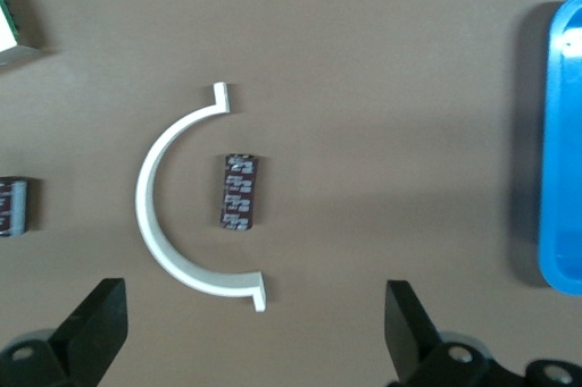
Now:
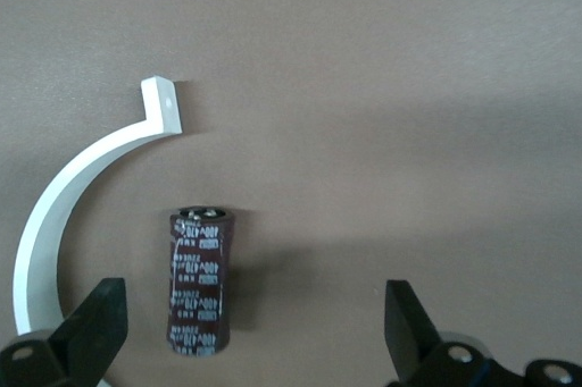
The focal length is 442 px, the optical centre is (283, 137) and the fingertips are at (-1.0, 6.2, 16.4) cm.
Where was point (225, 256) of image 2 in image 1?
[255, 178]
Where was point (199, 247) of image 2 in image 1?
[242, 172]
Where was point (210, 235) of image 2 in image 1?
[248, 166]
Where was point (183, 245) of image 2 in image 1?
[233, 171]
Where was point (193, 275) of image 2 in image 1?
[238, 187]
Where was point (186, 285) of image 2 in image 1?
[234, 192]
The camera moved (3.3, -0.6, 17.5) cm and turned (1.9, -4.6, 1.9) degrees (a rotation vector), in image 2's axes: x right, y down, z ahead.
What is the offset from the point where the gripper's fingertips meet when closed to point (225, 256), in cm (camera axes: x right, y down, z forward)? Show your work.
Match in image 1: (255, 178)
Lens distortion: small
With the camera's turn undone = (255, 178) rotated by (-1.9, 4.6, -1.9) degrees = (292, 193)
Parallax in x = 292 − 225 = 67 px
Pixels from centre = 292 − 283 = 9 px
Depth = (focal length × move right − pixels from centre × move ahead) / parallax = (442 × 3.3 − 9 × 17.5) / 67 = (1458.6 − 157.5) / 67 = 1301.1 / 67 = 19.4 cm
Right of the camera = (x − centre x) × depth / focal length = (225 − 283) × 19.4 / 442 = -2.5 cm
Down from the camera = (y − centre y) × depth / focal length = (256 − 137) × 19.4 / 442 = 5.2 cm
From the fingertips = (right, down, depth) − fingertips = (-2.5, 5.2, 19.4) − (-1.0, 6.2, 16.4) = (-1.5, -1.0, 3.0) cm
Between the fingers? no
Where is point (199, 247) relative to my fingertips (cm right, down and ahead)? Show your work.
Match in image 1: (242, 172)
Lens distortion: small
With the camera's turn undone = (242, 172) rotated by (-1.9, 4.6, -1.9) degrees = (279, 187)
Parallax in x = 279 − 199 = 80 px
Pixels from centre = 279 − 283 = -4 px
Depth = (focal length × move right − pixels from centre × move ahead) / parallax = (442 × 3.3 − (-4) × 17.5) / 80 = (1458.6 − (-70)) / 80 = 1528.6 / 80 = 19.1 cm
Right of the camera = (x − centre x) × depth / focal length = (199 − 283) × 19.1 / 442 = -3.6 cm
Down from the camera = (y − centre y) × depth / focal length = (247 − 137) × 19.1 / 442 = 4.8 cm
From the fingertips = (right, down, depth) − fingertips = (-3.6, 4.8, 19.1) − (-1.0, 6.2, 16.4) = (-2.6, -1.4, 2.7) cm
Between the fingers? no
